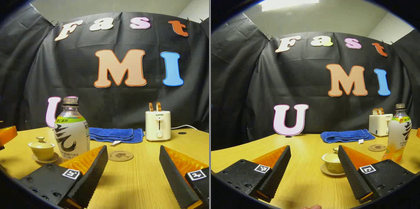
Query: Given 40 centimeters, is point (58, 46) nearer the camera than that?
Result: No.
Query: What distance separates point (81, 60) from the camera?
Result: 81.2 centimeters.
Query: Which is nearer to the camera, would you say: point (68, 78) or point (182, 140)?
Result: Point (182, 140).
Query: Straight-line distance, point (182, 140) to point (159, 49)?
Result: 77.0 centimeters.
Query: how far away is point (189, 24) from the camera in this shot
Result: 54.5 centimeters.
